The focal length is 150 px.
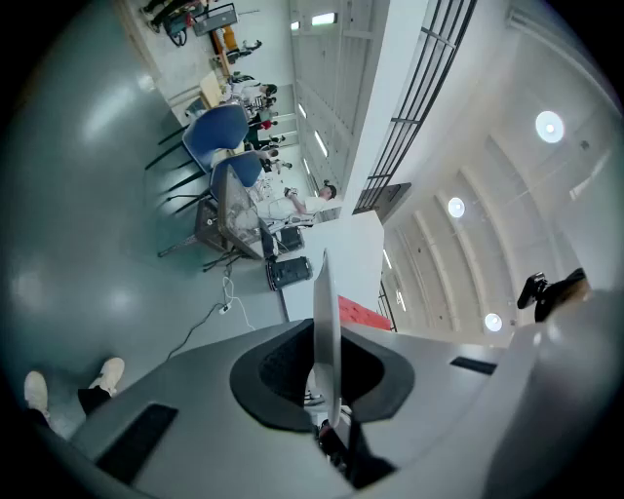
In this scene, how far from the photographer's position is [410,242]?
6.570 m

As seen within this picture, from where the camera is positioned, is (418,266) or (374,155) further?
(418,266)

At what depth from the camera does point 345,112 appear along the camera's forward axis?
256.8cm

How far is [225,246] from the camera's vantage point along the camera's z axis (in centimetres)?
129.2

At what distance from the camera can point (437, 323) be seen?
5280mm

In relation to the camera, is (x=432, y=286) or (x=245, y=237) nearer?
(x=245, y=237)

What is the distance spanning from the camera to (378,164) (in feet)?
9.977

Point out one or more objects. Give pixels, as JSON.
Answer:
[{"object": "plate", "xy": [327, 313]}, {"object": "watermelon", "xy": [363, 315]}]

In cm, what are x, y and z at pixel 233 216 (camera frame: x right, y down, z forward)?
(-57.4, -21.0, 95.1)

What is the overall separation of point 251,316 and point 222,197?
1.885 metres

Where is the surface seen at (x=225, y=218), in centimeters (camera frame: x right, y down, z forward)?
(-54.7, -17.0, 81.6)

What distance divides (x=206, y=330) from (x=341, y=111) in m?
4.588

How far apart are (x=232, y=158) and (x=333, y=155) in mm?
3788

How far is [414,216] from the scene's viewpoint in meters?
5.946

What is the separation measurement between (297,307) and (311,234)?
218.6cm

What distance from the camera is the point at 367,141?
2.205 meters

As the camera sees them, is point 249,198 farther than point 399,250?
No

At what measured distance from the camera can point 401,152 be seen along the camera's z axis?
275.4 centimetres
